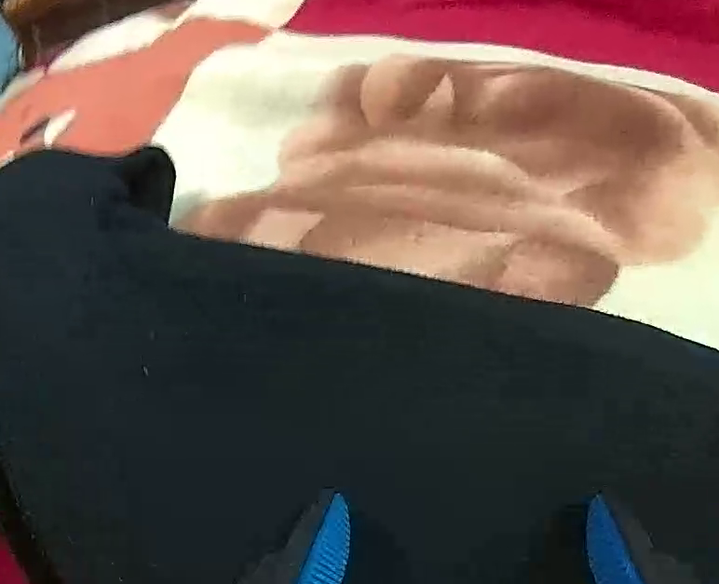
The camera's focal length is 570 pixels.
Q: How far apart are the point at (x=8, y=578) and the point at (x=675, y=293) in real space, point to point, in inches?
A: Just about 9.3 inches.
Q: How far away from the viewer does the point at (x=675, y=293) sit, in inches?
A: Looks like 5.9 inches.
Q: How far is the point at (x=379, y=197) located from the point at (x=125, y=56), in inches?
A: I'd say 12.2 inches.
